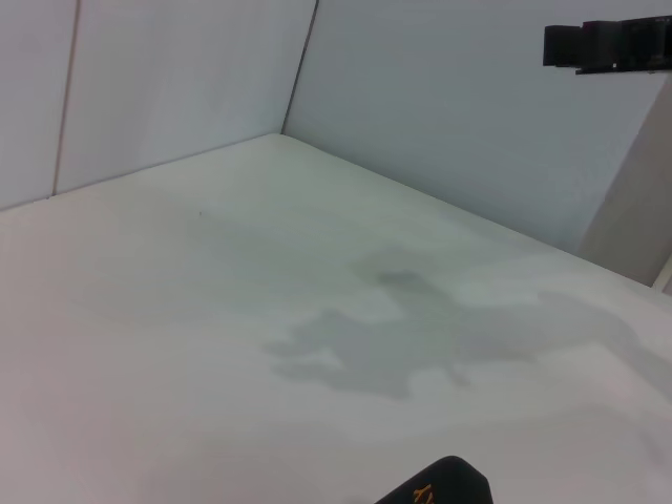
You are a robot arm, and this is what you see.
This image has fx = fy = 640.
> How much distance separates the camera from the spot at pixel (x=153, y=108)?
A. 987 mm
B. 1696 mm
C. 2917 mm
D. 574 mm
D. 574 mm
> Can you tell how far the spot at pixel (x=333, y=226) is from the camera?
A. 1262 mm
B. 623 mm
B. 623 mm
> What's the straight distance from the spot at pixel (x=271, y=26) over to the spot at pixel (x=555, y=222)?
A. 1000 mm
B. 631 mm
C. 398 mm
C. 398 mm
